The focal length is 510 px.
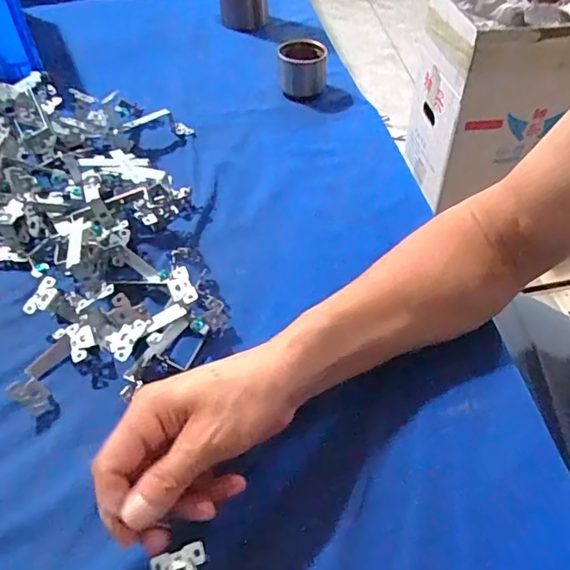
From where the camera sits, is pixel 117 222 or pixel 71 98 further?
pixel 71 98

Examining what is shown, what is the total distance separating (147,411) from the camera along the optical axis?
0.981 ft

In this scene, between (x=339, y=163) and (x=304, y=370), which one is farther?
(x=339, y=163)

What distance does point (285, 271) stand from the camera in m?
0.491

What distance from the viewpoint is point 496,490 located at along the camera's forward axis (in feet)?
1.169

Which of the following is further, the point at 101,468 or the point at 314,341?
the point at 314,341

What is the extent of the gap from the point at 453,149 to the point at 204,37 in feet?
1.842

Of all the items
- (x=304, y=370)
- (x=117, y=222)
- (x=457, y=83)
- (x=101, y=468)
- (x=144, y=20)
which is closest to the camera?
(x=101, y=468)

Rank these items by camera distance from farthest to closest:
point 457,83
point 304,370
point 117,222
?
1. point 457,83
2. point 117,222
3. point 304,370

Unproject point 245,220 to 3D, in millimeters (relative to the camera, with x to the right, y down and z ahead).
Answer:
(-40, -66, 529)

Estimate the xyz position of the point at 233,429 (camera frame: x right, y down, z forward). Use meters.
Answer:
(-0.030, 0.085, 0.298)

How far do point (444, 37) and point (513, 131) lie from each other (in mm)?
252

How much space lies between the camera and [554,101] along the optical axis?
3.520 feet

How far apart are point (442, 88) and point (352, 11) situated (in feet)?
5.207

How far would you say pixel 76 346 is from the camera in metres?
0.401

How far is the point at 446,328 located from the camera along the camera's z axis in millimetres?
390

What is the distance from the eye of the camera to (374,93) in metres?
1.893

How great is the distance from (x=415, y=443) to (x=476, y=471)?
5.0 cm

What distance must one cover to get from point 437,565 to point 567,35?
102.5cm

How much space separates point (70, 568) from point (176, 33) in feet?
2.925

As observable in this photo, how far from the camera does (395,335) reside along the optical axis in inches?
14.68

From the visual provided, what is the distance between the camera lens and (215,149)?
602 millimetres

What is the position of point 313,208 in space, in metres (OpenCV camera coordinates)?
(0.031, -0.082, 0.549)
